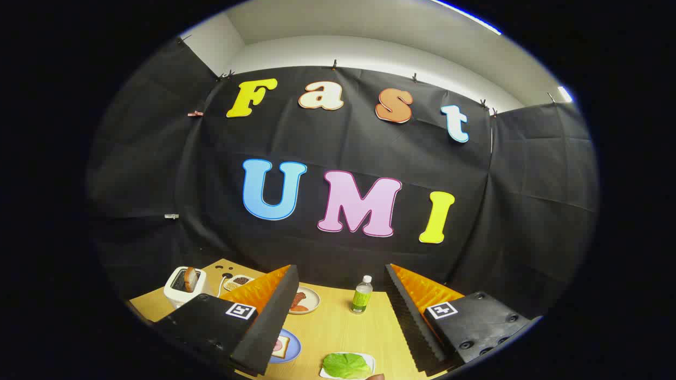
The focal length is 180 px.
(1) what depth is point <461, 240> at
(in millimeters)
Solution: Point <461, 240> sits about 739 millimeters away.
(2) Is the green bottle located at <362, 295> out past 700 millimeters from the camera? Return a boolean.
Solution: false
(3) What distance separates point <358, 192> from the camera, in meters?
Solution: Looks like 0.774 meters.
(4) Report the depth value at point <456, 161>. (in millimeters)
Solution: 762 millimeters, roughly.
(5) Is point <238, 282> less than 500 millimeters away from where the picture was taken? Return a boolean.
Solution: false
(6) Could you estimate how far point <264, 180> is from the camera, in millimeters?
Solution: About 812 millimeters.
